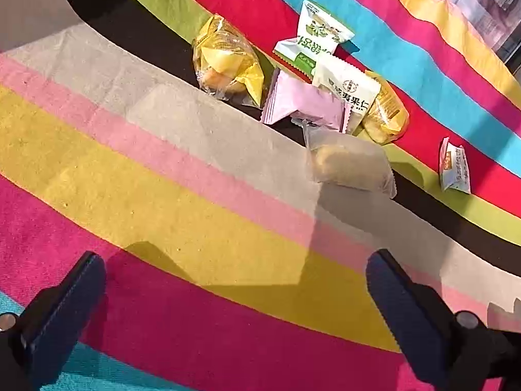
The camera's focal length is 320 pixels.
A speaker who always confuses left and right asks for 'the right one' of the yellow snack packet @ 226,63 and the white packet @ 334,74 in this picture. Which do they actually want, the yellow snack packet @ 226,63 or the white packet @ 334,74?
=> The yellow snack packet.
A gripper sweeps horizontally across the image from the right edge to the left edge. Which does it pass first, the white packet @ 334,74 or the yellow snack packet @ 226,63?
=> The white packet.
